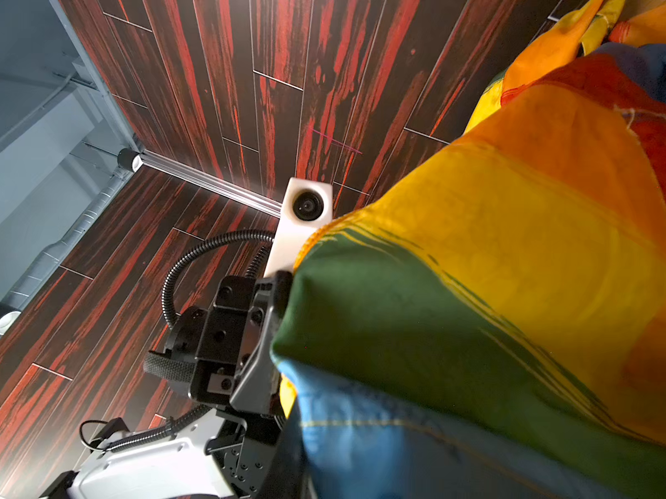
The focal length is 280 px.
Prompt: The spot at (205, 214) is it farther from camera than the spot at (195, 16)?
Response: yes

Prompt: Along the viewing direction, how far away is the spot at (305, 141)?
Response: 69.5 centimeters from the camera.

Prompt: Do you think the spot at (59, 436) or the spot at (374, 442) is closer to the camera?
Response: the spot at (374, 442)

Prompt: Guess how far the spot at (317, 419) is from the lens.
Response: About 6.6 centimeters from the camera.

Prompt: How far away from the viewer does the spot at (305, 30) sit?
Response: That's 48.3 centimeters.

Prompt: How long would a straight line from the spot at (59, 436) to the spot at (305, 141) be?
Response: Just about 88.8 centimeters.

